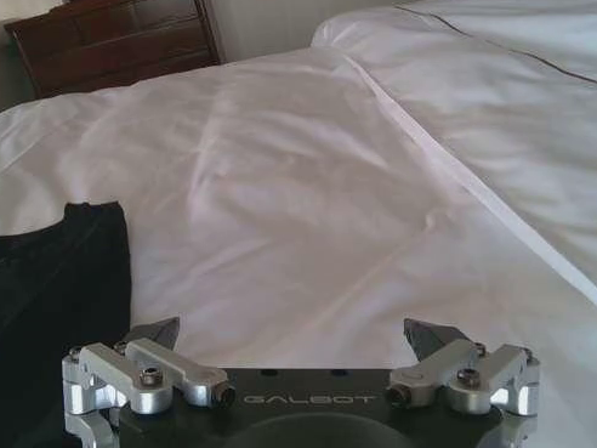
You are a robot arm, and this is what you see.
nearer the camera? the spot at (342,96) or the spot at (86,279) the spot at (86,279)
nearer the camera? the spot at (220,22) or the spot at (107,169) the spot at (107,169)
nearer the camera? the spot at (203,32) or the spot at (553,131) the spot at (553,131)
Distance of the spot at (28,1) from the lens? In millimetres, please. 2943 mm
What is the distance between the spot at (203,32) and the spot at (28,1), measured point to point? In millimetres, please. 1257 mm
